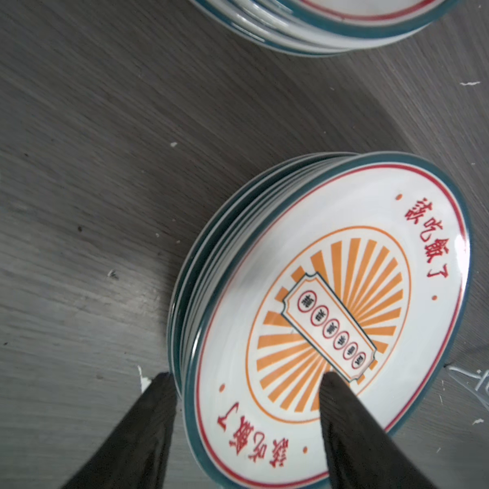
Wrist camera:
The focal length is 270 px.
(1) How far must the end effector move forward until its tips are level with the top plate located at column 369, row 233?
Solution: Around 6.1 cm
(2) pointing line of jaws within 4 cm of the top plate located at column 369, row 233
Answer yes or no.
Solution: No
